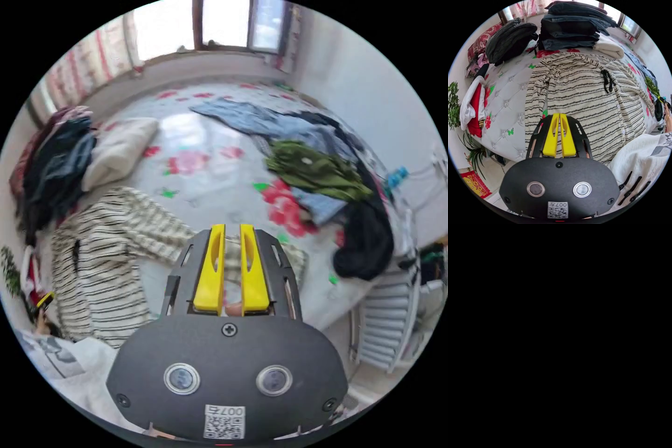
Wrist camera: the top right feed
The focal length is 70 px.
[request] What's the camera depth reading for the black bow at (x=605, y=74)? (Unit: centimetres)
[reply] 23.7 centimeters
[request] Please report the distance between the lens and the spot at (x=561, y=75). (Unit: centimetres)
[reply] 25.6 centimeters
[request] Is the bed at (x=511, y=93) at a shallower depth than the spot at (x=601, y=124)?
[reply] no
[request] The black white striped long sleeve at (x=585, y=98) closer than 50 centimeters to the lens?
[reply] yes
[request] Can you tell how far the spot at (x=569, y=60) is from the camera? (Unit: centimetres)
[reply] 26.1 centimeters
